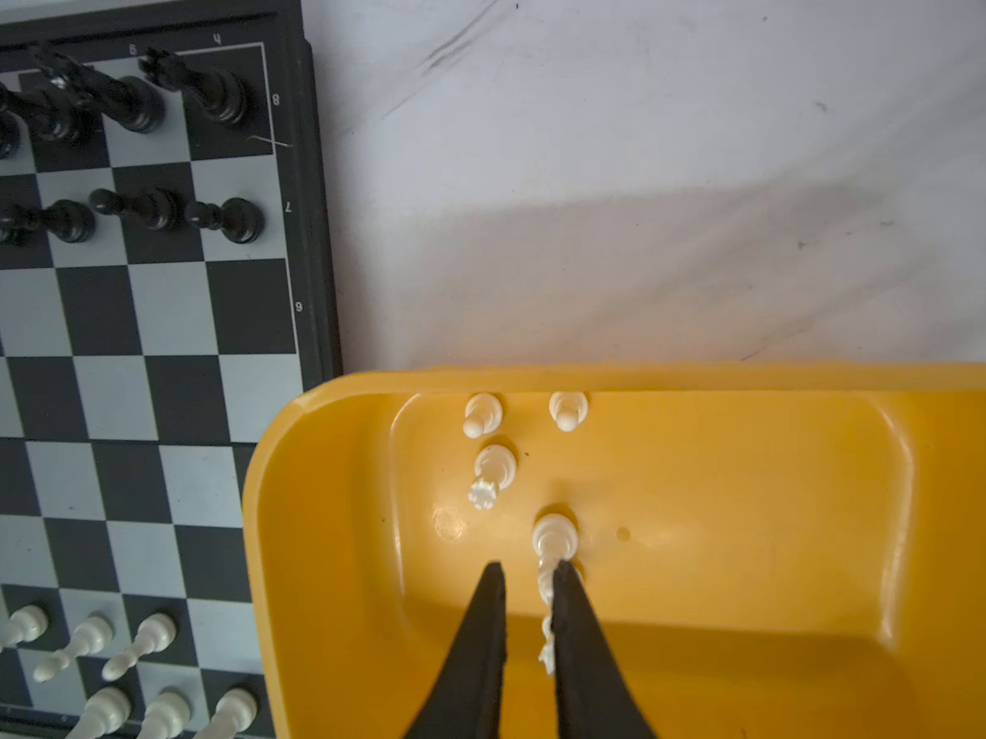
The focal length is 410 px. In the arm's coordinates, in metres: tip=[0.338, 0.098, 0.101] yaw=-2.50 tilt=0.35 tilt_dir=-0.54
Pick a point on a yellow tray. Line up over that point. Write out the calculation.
Yellow tray: pixel (782, 512)
Where the gripper would land: (546, 447)
Offset right in the picture ≈ 0.096 m
Offset up in the picture ≈ -0.022 m
Picture right, in the arm's axes = (cos(yaw), sin(yaw)) = (cos(-2.50), sin(-2.50)) = (-0.801, -0.598)
Picture up, in the arm's axes = (-sin(yaw), cos(yaw)) = (0.598, -0.801)
Move = offset right × picture right + offset up × picture up = 0.096 × (-0.801, -0.598) + (-0.022) × (0.598, -0.801) = (-0.090, -0.040) m
Target = tip + move = (0.338, 0.098) + (-0.090, -0.040) = (0.248, 0.058) m
Distance to move = √((-0.090)² + (-0.040)²) = 0.098 m
Already lined up (within 0.02 m)? 0.098 ≥ 0.02, so no
